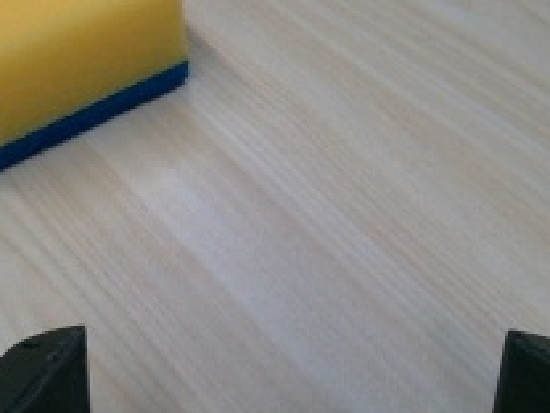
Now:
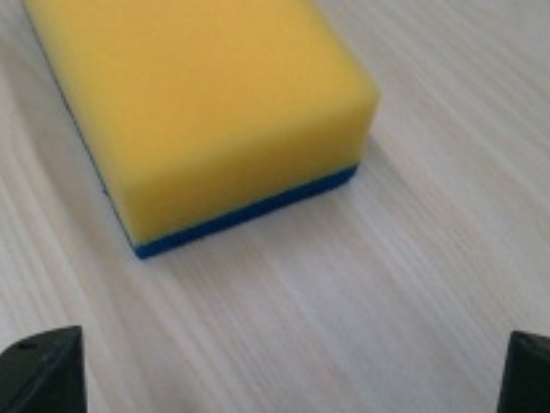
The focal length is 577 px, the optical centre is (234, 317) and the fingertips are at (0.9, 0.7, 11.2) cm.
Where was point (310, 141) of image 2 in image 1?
[121, 30]
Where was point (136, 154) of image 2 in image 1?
out of view
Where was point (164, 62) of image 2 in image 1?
out of view
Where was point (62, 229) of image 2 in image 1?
out of view
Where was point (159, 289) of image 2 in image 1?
[7, 212]
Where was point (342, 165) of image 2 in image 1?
[170, 62]
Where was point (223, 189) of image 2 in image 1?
[43, 89]
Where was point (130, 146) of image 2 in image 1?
out of view
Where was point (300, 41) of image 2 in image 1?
out of view
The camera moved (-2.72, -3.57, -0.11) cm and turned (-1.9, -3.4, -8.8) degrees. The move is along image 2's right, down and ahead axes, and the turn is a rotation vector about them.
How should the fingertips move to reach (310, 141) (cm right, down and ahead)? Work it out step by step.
Same point in image 1: (121, 30)
Lens distortion: small
Without the rotation = (121, 30) rotated by (1.9, 3.4, 8.8) degrees = (201, -3)
Parallax in y = -3 - 141 = -144 px
Pixels from centre = -3 - 317 = -320 px
Depth = (focal length · move down - pixels from centre · move ahead) / parallax = (577 · (-3.57) - (-320) · (-0.11)) / (-144) = (-2059.89 - 35.2) / (-144) = -2095.09 / (-144) = 14.5 cm
Right of the camera = (x - centre x) · depth / focal length = (310 - 234) · 14.5 / 577 = 1.9 cm
Down from the camera = (y - centre y) · depth / focal length = (141 - 317) · 14.5 / 577 = -4.4 cm
From the fingertips = (right, down, depth) - fingertips = (1.9, -4.4, 14.5) - (0.9, 0.7, 11.2) = (1.0, -5.1, 3.3) cm
Is that point where the fingertips would close? no
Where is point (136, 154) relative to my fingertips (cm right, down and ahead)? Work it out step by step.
Same point in image 1: out of view, so can't triangulate
Depth ≈ 13.3 cm
Right of the camera = (x - centre x) · depth / focal length = (136 - 234) · 13.3 / 577 = -2.3 cm
Down from the camera = (y - centre y) · depth / focal length = (154 - 317) · 13.3 / 577 = -3.8 cm
From the fingertips = (right, down, depth) - fingertips = (-2.3, -3.8, 13.3) - (0.9, 0.7, 11.2) = (-3.2, -4.5, 2.1) cm
Is that point where the fingertips would close? no
